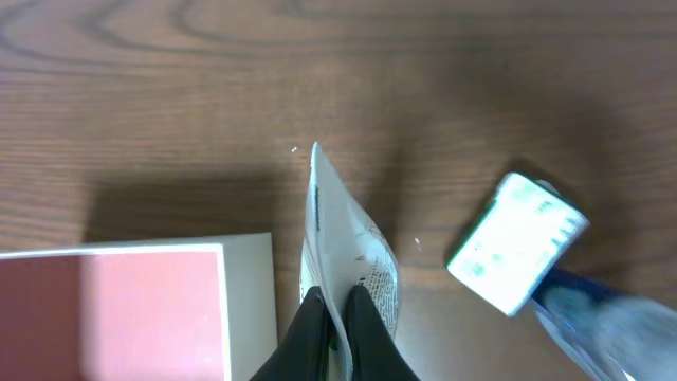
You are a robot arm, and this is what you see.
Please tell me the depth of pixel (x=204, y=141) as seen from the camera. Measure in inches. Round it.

12

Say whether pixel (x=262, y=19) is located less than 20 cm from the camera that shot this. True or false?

False

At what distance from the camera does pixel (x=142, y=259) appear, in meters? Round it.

0.31

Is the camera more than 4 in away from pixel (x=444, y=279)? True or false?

True

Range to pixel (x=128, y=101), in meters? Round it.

0.32

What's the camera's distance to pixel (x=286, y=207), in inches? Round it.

11

